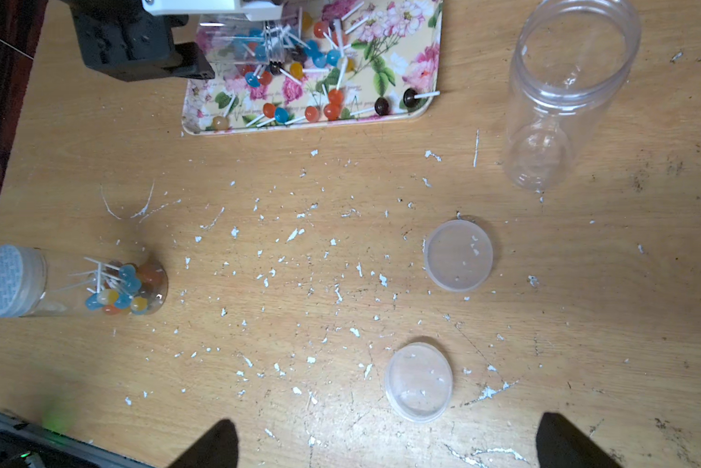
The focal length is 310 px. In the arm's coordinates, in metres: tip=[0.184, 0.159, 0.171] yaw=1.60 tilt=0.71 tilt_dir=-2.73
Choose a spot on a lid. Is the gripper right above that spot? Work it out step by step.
Lid: at (11, 280)
Spot straight below the gripper: (447, 363)
Gap right in the image ~ -0.320 m
Gap up in the image ~ 0.056 m
Image right, in the arm's axes = (cos(yaw), sin(yaw)) = (cos(1.60), sin(1.60)) = (-0.029, 1.000)
Image up, in the arm's axes = (-sin(yaw), cos(yaw)) = (-1.000, -0.029)
Move = gap right * image right + gap up * image up = -0.320 * (-0.029, 1.000) + 0.056 * (-1.000, -0.029) = (-0.047, -0.322) m
New position = tip + move = (0.184, 0.159) + (-0.047, -0.322) = (0.137, -0.163) m
Length of the move = sqrt((-0.047)**2 + (-0.322)**2) = 0.325 m
Lined up (within 0.02 m)? 0.325 >= 0.02, so no
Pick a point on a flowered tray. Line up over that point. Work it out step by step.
Flowered tray: at (391, 51)
Spot straight below the gripper: (447, 363)
Gap right in the image ~ -0.045 m
Gap up in the image ~ 0.270 m
Image right, in the arm's axes = (cos(yaw), sin(yaw)) = (cos(1.60), sin(1.60)) = (-0.029, 1.000)
Image up, in the arm's axes = (-sin(yaw), cos(yaw)) = (-1.000, -0.029)
Move = gap right * image right + gap up * image up = -0.045 * (-0.029, 1.000) + 0.270 * (-1.000, -0.029) = (-0.269, -0.053) m
New position = tip + move = (0.184, 0.159) + (-0.269, -0.053) = (-0.085, 0.106) m
Length of the move = sqrt((-0.269)**2 + (-0.053)**2) = 0.274 m
Lined up before the move (within 0.02 m)? 0.274 >= 0.02, so no
